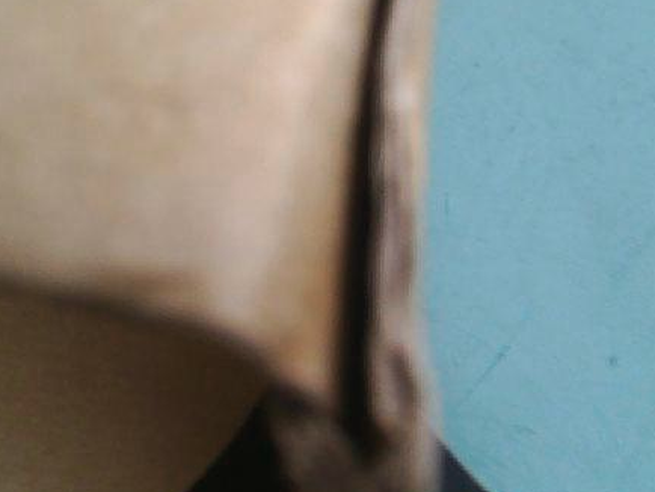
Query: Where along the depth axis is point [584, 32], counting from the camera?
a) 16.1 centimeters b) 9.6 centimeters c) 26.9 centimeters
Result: c) 26.9 centimeters
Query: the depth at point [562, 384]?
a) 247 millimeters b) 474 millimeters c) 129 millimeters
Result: a) 247 millimeters
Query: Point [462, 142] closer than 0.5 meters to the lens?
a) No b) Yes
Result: b) Yes
